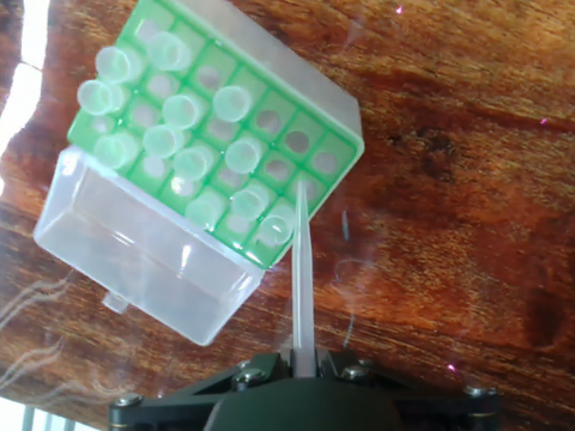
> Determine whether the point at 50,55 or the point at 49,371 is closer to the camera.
The point at 50,55.
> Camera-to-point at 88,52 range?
39.7 centimetres.
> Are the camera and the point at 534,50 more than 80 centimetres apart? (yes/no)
No.
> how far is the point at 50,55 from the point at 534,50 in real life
33.9 centimetres.
